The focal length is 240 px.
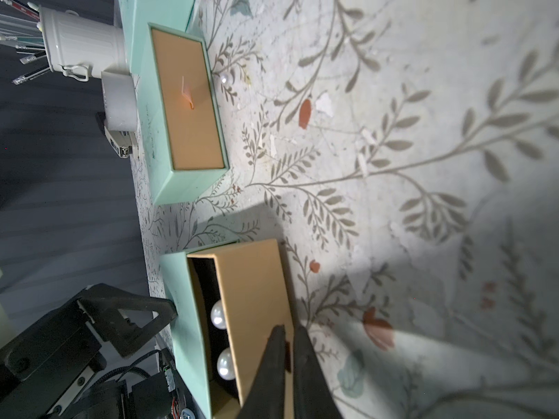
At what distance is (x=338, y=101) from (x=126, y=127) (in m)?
0.509

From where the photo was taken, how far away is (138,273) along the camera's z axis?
68.8 centimetres

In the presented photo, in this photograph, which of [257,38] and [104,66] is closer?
[257,38]

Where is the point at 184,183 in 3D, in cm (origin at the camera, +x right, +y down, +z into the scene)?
(-6.5, -1.7, 16.6)

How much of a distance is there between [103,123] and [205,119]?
496 millimetres

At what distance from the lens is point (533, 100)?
0.144 feet

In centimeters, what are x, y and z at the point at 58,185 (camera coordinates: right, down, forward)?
(-55.9, -5.7, 62.4)

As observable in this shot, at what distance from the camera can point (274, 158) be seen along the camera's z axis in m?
0.118

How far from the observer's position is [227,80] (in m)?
0.145

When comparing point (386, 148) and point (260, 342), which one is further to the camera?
point (260, 342)

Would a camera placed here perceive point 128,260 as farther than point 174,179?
Yes

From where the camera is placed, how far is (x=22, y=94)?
2.005 ft

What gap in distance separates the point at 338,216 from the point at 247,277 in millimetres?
50

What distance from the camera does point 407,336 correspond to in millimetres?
72

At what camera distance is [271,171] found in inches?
4.77

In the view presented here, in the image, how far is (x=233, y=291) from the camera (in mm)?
105

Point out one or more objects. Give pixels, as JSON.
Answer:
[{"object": "loose pearl", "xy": [226, 365]}]

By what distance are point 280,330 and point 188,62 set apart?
6.44 inches
